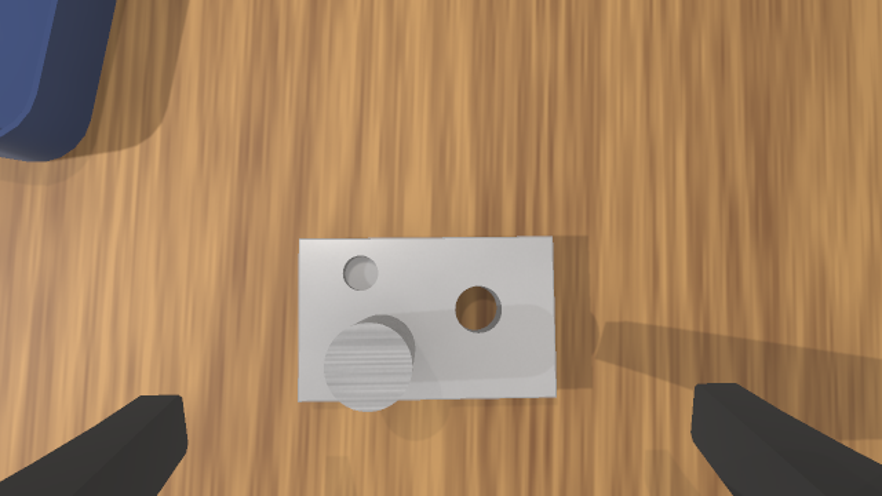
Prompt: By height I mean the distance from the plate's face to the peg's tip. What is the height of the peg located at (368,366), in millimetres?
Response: About 40 millimeters

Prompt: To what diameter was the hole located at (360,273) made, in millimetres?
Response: About 11 millimeters

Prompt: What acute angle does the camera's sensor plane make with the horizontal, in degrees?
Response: About 4 degrees

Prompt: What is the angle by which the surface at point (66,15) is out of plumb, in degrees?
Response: About 0 degrees

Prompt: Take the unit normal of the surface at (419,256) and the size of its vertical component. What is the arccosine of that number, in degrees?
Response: About 0 degrees

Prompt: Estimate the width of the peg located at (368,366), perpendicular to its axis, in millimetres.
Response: About 22 millimeters

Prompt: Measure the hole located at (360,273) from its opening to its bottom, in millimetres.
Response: About 6 millimeters

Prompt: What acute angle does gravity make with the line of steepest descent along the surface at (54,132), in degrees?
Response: About 0 degrees

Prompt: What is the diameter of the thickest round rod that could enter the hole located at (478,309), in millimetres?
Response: About 15 millimeters

